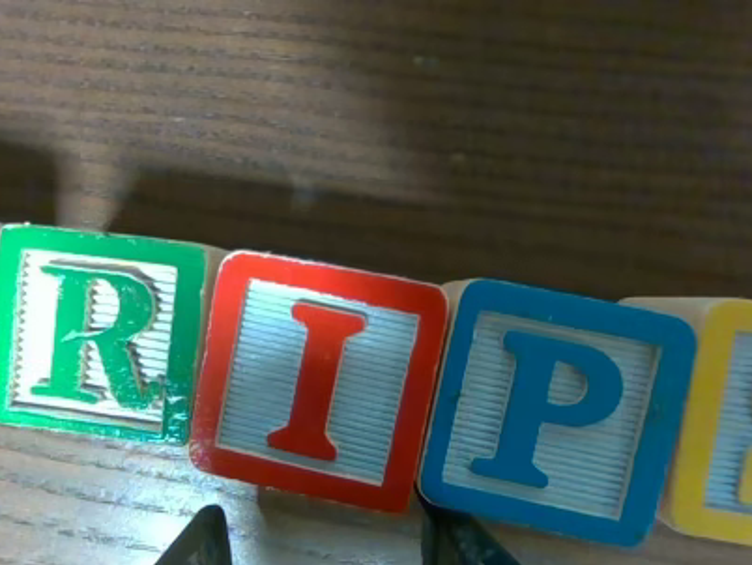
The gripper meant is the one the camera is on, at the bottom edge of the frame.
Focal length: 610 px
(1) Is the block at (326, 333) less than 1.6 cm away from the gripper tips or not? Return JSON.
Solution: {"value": false}
